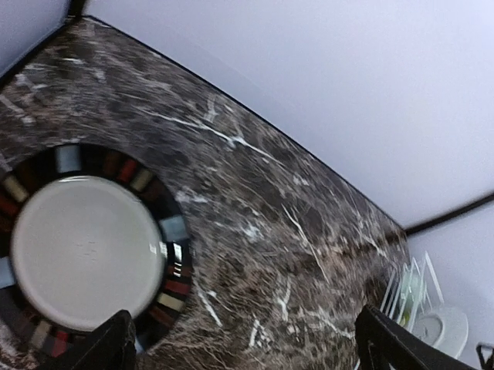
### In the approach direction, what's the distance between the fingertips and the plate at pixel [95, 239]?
13.2 centimeters

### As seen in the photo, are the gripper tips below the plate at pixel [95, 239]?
Yes

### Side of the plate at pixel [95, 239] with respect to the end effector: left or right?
Left

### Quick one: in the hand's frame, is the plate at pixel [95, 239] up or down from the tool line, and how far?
Down 5.9 centimeters

